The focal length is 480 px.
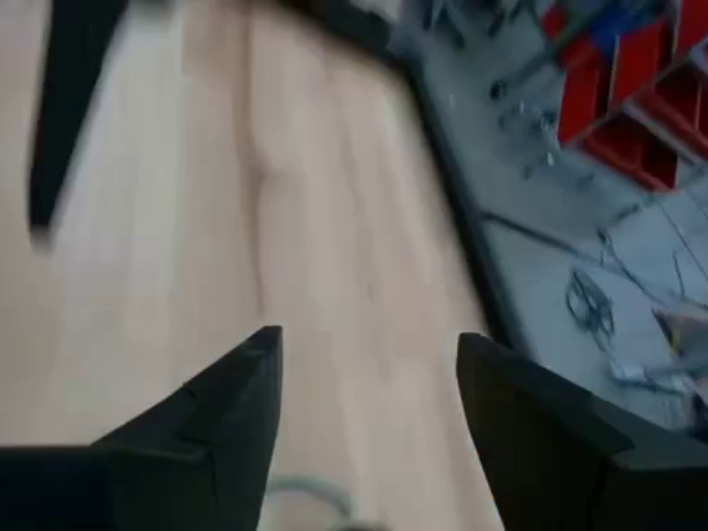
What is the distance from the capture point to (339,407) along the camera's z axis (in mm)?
243

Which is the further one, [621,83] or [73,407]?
[621,83]

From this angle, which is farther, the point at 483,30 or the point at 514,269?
the point at 483,30

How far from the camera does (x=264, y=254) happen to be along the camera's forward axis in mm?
264

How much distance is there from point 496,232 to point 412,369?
2.02 metres

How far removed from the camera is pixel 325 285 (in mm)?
281

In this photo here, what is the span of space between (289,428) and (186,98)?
20.7 cm

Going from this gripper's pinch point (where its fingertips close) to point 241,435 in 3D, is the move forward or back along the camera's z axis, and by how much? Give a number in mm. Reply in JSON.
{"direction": "back", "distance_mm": 40}

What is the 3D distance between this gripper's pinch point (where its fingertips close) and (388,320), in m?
0.19

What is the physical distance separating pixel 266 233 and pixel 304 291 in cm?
4.0

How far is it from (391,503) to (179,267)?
155 millimetres

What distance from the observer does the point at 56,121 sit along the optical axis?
104mm

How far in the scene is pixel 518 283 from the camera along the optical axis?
6.815 ft

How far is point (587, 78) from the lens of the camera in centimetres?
273.2

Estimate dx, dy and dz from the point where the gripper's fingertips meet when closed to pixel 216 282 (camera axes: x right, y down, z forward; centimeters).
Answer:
(-7.4, -1.1, 12.6)

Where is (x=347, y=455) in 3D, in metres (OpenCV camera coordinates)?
(-0.003, 0.093, 0.232)

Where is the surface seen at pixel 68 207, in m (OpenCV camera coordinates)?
(-0.129, -0.026, 0.207)

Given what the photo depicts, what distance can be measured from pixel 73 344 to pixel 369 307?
0.17 meters

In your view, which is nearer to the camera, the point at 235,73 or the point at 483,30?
the point at 235,73

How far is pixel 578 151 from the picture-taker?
274.9cm

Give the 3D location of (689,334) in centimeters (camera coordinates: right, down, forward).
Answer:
(202.7, 41.6, 297.0)

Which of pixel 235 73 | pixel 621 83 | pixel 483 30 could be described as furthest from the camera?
pixel 483 30

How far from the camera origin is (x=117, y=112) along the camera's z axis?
25.1 centimetres

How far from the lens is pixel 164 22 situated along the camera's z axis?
31.3 centimetres

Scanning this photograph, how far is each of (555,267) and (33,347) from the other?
248.5 cm

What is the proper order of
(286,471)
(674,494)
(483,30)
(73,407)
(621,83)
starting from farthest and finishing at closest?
1. (483,30)
2. (621,83)
3. (286,471)
4. (73,407)
5. (674,494)

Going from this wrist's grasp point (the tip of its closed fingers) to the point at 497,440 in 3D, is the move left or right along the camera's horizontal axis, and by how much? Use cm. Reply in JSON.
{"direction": "right", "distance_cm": 2.1}
